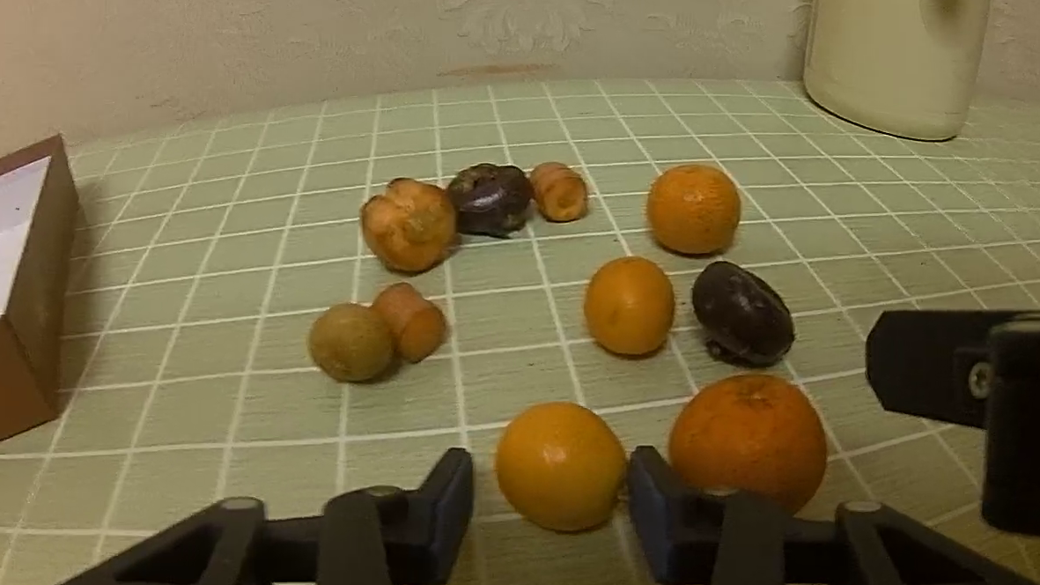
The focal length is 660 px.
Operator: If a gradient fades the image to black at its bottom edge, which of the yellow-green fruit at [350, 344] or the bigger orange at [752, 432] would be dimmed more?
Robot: The bigger orange.
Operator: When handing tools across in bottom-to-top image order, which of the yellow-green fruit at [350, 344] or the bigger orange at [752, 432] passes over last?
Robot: The yellow-green fruit.
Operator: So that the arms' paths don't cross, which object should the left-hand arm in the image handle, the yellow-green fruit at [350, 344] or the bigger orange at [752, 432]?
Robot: The yellow-green fruit.
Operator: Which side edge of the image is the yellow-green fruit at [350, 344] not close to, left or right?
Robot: Right.
